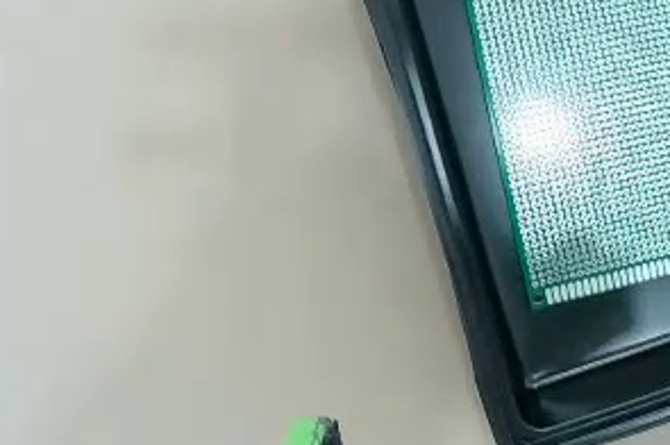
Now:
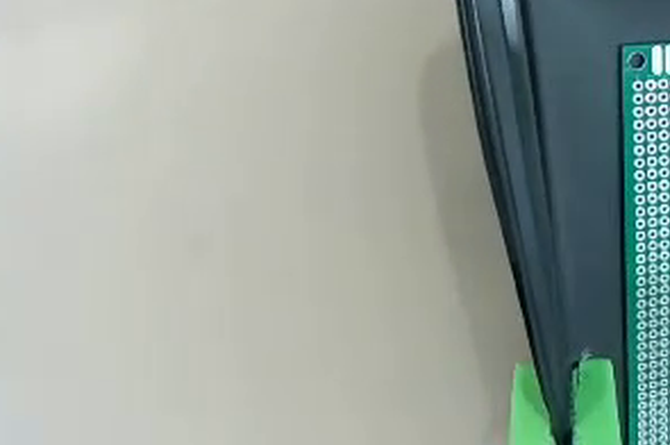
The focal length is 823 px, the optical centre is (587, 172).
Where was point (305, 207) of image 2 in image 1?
[79, 130]
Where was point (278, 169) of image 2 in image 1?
[62, 109]
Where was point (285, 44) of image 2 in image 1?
[57, 37]
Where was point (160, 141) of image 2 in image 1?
[3, 106]
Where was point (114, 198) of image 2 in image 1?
out of view
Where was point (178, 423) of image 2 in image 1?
[29, 290]
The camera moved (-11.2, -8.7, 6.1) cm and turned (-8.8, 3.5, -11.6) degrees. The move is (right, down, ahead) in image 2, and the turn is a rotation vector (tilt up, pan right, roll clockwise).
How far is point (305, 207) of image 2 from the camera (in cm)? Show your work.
In image 1: (79, 130)
Lens distortion: too large to triangulate
Estimated depth ≈ 14.7 cm
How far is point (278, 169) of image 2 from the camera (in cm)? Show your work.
In image 1: (62, 109)
Lens distortion: too large to triangulate
Estimated depth ≈ 14.4 cm
